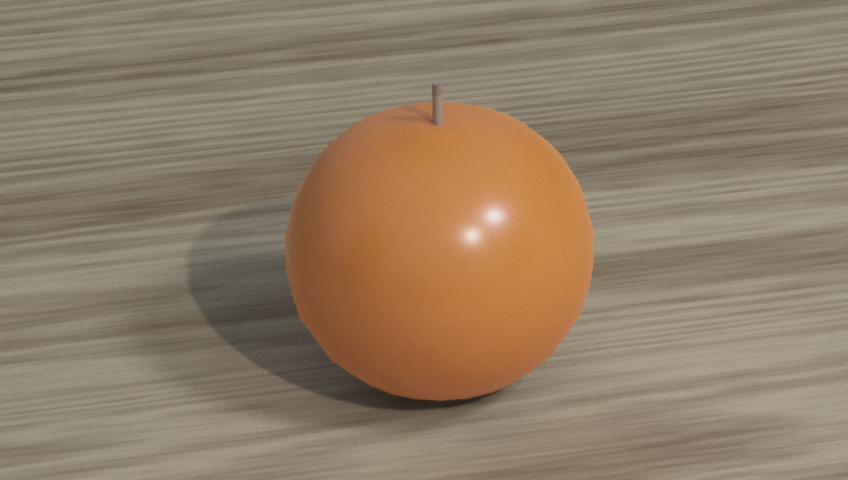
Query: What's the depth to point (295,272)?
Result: 66.9 cm.
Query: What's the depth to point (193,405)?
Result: 68.6 cm.
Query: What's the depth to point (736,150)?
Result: 79.3 cm.
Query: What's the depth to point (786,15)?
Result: 86.6 cm.
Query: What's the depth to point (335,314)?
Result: 65.9 cm.
